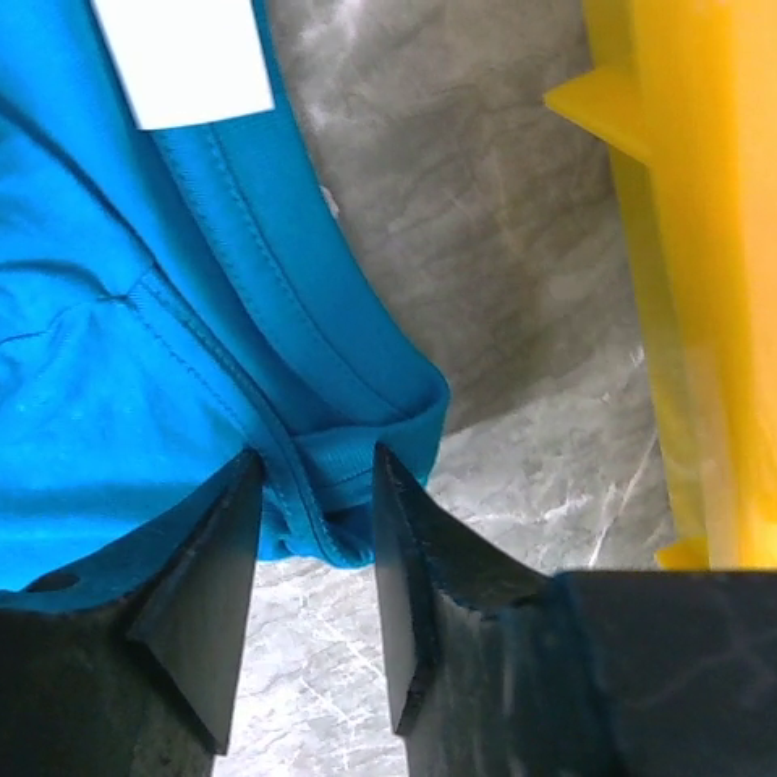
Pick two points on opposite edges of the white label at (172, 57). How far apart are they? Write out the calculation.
True span: about 2.2 cm
Opposite edges: (117, 68), (260, 41)
Span in the image = sqrt((260 - 117)^2 + (68 - 41)^2) = 146 px
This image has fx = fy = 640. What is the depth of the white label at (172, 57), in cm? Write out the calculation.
Depth = focal length * true span / span in the image = 640 * 2.2 / 146 = 9.6 cm
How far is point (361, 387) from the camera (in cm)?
13.5
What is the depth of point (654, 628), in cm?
3.2
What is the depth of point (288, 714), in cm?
22.2
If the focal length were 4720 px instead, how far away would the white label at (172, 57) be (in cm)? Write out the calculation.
Depth = focal length * true span / span in the image = 4720 * 2.2 / 146 = 71.1 cm
